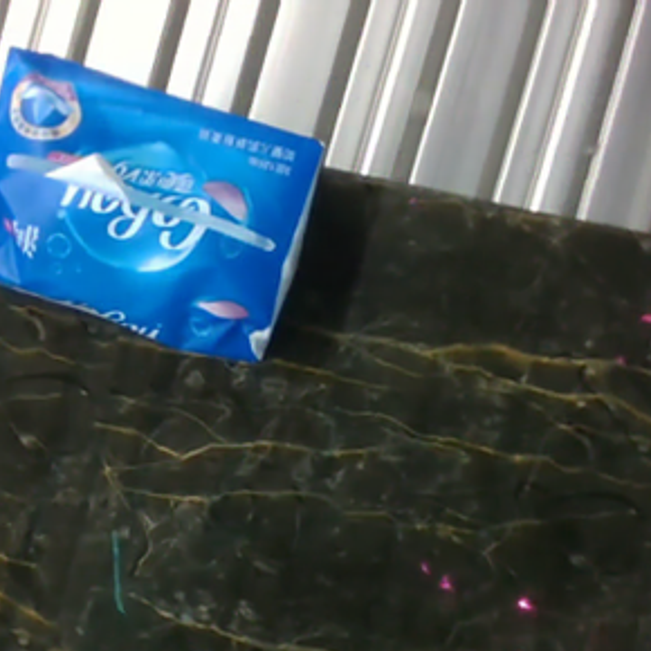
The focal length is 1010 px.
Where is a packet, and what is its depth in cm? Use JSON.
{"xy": [135, 212], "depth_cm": 41.0}
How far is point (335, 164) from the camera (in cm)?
46.8
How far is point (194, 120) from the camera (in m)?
0.42
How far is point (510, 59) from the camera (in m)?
0.47
